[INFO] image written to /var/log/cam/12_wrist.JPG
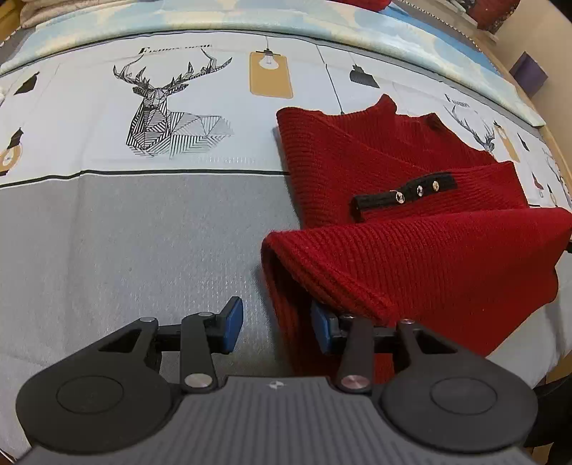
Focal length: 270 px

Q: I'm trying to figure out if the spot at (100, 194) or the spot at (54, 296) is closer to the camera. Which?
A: The spot at (54, 296) is closer to the camera.
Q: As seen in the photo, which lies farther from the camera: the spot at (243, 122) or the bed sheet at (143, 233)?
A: That would be the spot at (243, 122).
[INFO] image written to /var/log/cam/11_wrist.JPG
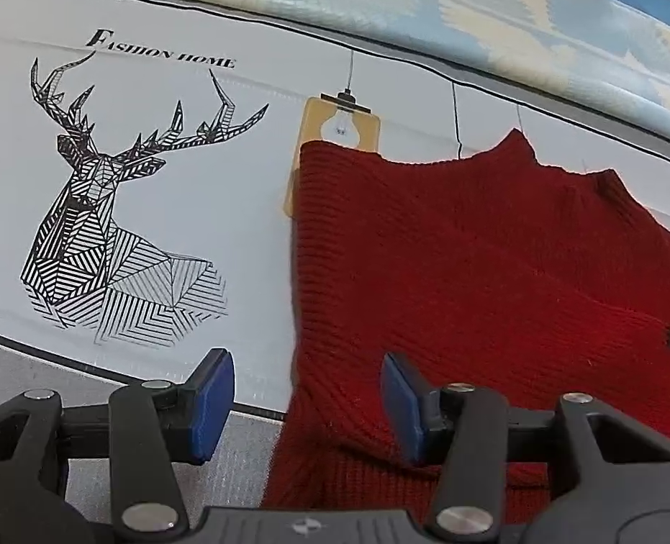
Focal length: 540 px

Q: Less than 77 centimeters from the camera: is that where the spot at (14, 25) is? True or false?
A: True.
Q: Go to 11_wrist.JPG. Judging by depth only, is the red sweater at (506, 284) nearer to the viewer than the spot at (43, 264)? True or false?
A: False.
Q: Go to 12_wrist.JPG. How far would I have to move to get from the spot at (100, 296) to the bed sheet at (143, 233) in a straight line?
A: Roughly 7.0 centimeters.
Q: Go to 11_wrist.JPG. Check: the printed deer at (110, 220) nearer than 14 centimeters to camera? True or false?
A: False.
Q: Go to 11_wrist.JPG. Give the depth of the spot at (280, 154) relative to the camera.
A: It's roughly 35.7 centimeters from the lens.
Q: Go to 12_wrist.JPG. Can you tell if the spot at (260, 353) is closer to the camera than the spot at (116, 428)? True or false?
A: False.
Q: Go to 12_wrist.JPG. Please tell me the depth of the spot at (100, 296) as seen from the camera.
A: It's about 18.9 centimeters away.
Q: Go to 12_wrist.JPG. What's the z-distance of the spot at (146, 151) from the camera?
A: It's about 24.7 centimeters away.
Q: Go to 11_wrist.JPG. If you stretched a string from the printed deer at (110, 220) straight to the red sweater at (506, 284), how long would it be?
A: Somewhere around 25.4 centimeters.
